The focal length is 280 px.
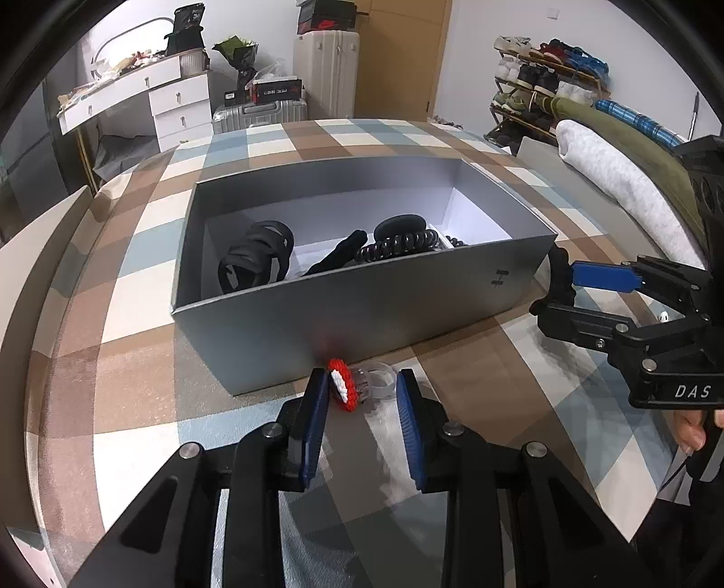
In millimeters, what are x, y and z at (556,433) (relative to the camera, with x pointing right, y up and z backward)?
(110, -70, -117)

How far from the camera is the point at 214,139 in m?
0.362

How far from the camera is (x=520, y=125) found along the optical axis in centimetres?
121.3

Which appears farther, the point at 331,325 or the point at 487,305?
the point at 487,305

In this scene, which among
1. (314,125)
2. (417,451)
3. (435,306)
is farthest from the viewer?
(314,125)

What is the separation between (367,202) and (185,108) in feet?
5.216

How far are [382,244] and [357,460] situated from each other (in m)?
0.106

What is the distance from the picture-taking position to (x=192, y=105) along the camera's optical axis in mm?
977

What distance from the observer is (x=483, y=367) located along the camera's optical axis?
0.143 m

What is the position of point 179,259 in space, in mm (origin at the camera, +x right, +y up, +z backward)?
(-65, 18, -84)

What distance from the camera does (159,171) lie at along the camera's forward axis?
0.284m

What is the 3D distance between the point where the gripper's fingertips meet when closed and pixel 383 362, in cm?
1.6

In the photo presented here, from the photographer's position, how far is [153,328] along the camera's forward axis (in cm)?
13.6

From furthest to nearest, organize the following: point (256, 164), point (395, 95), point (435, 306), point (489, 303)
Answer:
point (395, 95) > point (256, 164) > point (489, 303) > point (435, 306)

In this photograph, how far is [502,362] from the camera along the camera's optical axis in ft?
0.478

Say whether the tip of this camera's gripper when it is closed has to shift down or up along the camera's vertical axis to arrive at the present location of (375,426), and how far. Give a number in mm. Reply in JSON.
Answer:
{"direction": "down", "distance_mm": 19}

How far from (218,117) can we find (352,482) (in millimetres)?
1466

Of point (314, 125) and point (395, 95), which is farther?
point (395, 95)

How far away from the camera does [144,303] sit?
0.147 meters

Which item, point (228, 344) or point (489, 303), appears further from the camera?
point (489, 303)

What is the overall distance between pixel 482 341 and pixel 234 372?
5.25 inches

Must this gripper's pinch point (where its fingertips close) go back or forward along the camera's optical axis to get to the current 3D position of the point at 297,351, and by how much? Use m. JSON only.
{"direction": "back", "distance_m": 0.021}

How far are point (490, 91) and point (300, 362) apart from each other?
2.169m

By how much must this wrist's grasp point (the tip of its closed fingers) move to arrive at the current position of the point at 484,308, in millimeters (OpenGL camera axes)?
(72, 35, -20)

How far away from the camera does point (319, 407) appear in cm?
9.3

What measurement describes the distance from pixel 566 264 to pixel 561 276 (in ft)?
0.063

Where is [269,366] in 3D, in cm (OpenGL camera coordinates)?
(-3.9, -2.4, -11.0)
